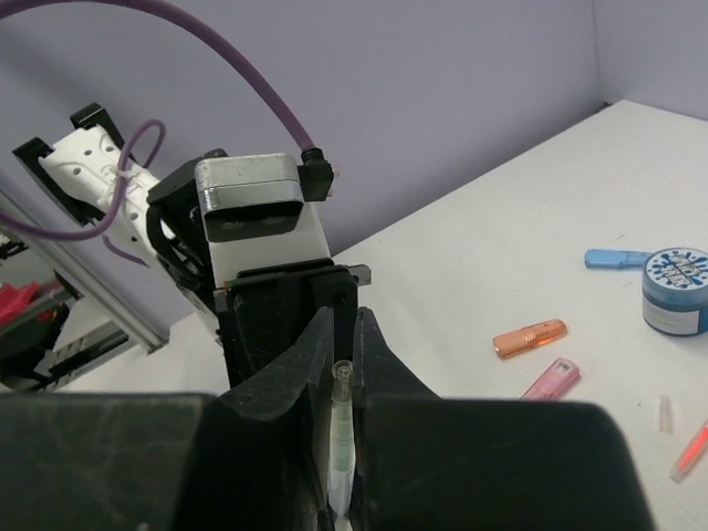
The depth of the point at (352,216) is 0.834 meters.
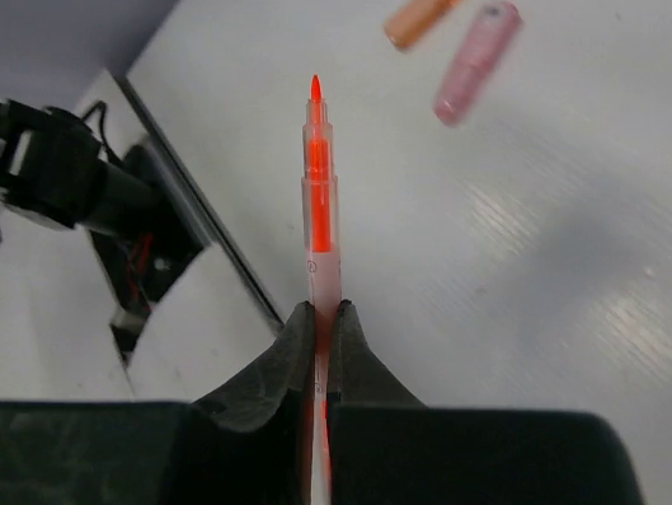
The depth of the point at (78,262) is 0.552 meters.
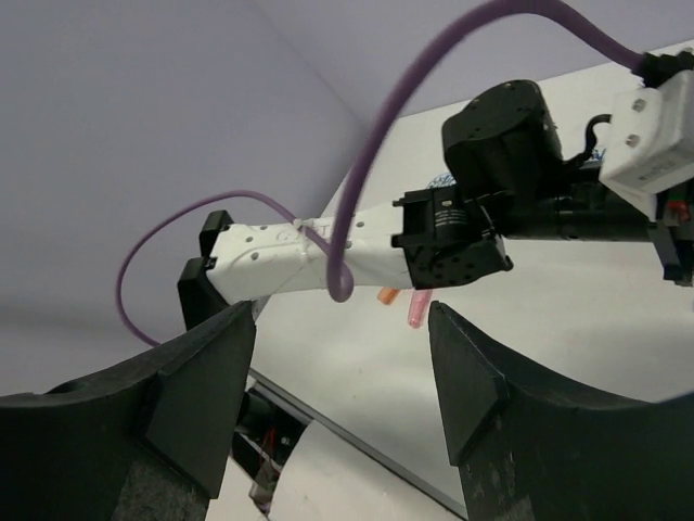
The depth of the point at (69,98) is 0.758 meters.
